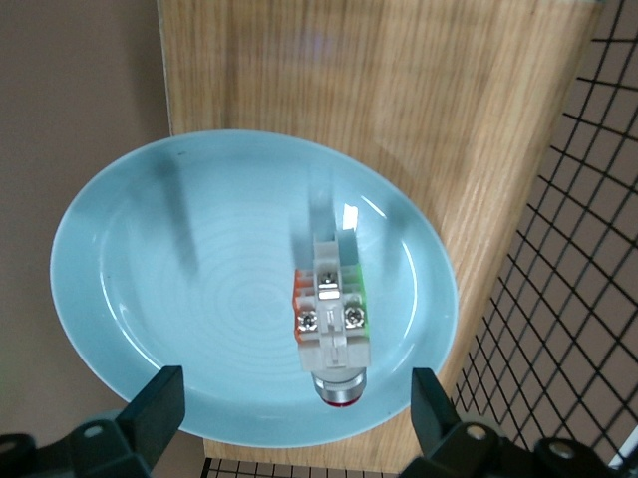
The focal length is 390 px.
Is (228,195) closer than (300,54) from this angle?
No

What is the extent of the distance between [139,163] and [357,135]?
85 millimetres

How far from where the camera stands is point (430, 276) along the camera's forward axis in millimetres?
172

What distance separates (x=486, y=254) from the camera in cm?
18.2

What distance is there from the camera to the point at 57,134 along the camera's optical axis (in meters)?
0.315

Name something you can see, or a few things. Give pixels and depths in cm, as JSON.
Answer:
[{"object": "pale-blue plate", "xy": [150, 298], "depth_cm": 19.7}]

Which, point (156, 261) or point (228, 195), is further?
point (156, 261)

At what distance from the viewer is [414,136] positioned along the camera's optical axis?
0.157 meters

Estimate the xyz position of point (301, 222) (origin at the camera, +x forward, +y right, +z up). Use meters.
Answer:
(0.172, -0.009, 0.009)

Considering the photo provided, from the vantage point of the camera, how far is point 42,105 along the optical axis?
0.995 feet

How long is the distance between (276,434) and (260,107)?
186 mm

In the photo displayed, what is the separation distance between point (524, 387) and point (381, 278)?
86 millimetres

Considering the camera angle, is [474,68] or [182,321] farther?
[182,321]

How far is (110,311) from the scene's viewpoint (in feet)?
0.647

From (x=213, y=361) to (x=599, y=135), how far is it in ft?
0.688

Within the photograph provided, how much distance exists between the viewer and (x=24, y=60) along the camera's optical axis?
28.7cm

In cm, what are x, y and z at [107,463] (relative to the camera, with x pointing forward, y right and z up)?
(8.5, -4.8, -4.9)

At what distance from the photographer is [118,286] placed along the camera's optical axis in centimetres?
19.1
